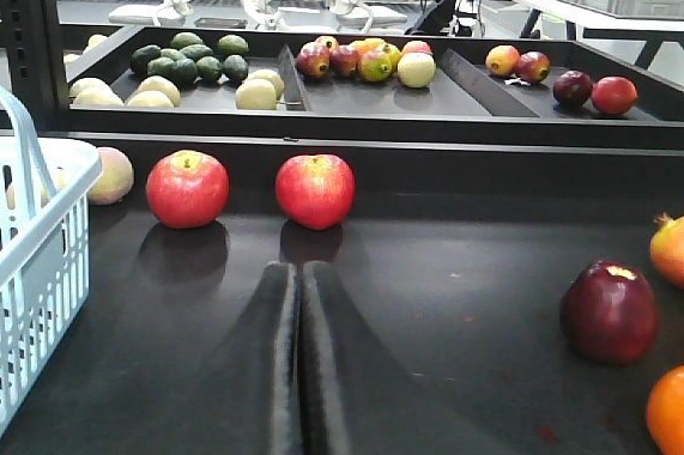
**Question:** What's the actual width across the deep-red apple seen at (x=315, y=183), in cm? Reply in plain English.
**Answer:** Side to side, the width of the deep-red apple seen at (x=315, y=183) is about 9.5 centimetres.

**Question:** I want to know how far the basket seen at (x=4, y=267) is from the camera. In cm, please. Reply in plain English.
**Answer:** The z-distance from the camera to the basket seen at (x=4, y=267) is 36.8 centimetres.

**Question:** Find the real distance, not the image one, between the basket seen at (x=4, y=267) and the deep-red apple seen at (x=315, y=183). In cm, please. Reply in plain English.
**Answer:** distance from the basket seen at (x=4, y=267) to the deep-red apple seen at (x=315, y=183) is roughly 38.8 centimetres

